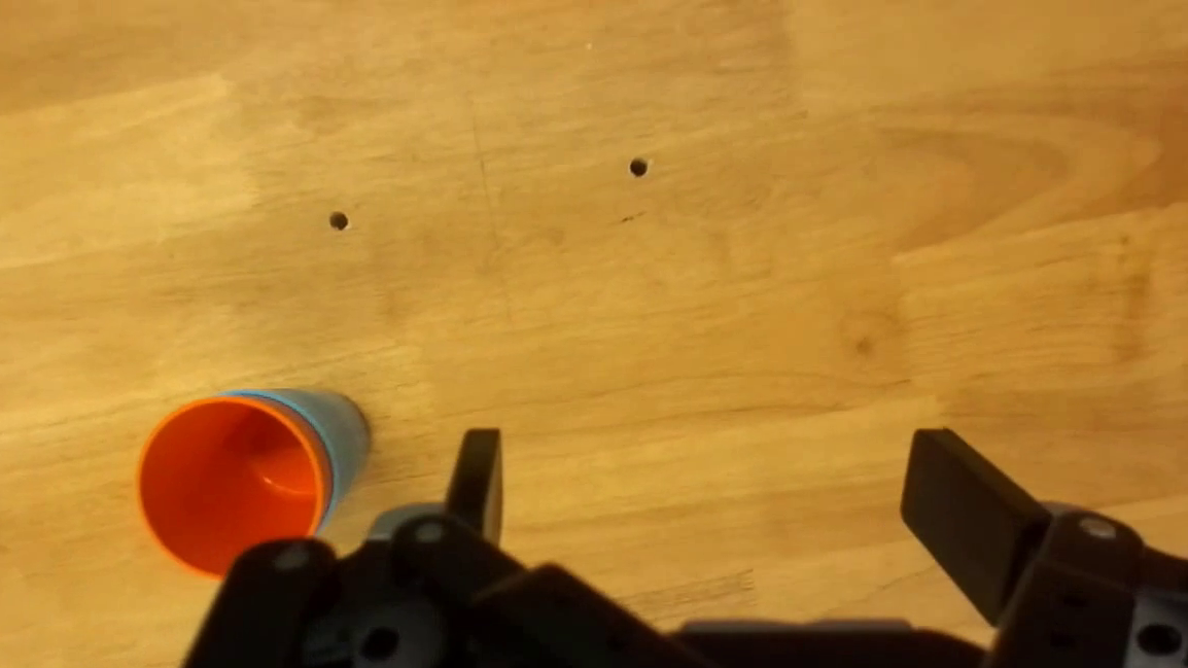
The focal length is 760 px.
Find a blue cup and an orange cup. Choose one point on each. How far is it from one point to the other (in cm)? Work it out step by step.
Blue cup: at (346, 431), depth ≈ 36.8 cm
Orange cup: at (222, 495), depth ≈ 36.3 cm
Gap in the image plane ≈ 6.5 cm
Depth gap = 36.8 - 36.3 = 0.5 cm
Distance = √(gap in the image plane² + depth gap²) = √(6.5² + 0.5²) = 6.5 cm
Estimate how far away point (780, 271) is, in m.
0.394
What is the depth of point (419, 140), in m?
0.395
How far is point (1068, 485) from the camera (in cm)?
40.0
